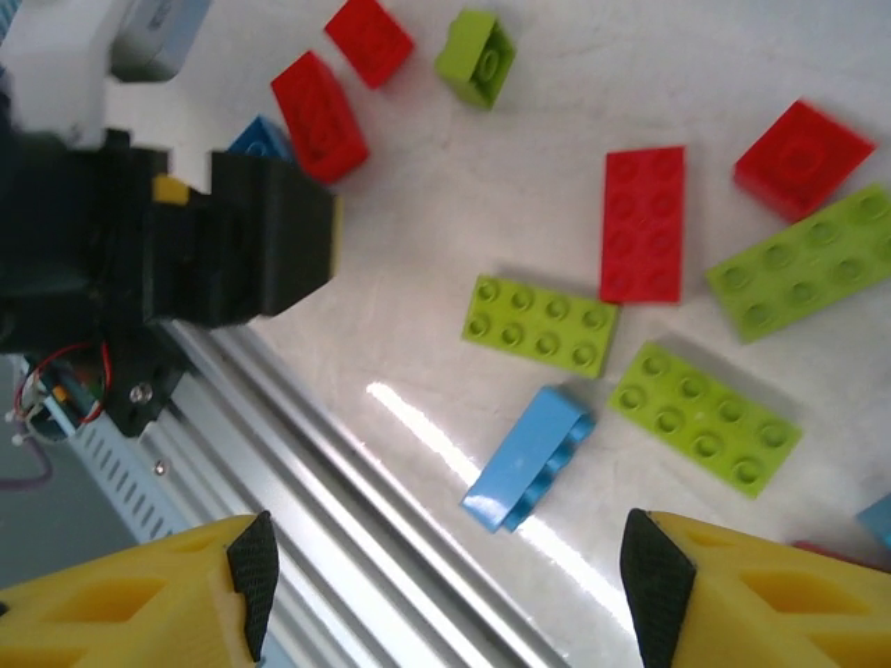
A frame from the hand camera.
Prompt: Consider two statements: the small red plastic brick at (802, 159) is to the right of the long blue brick at (539, 446), and the small red plastic brick at (802, 159) is to the left of the long blue brick at (539, 446). Which statement fails, the first claim or the second claim?
Response: The second claim.

Prompt: Would the small red plastic brick at (802, 159) be cut away before the middle if you cropped the photo bit by bit from its left side?
Response: No.

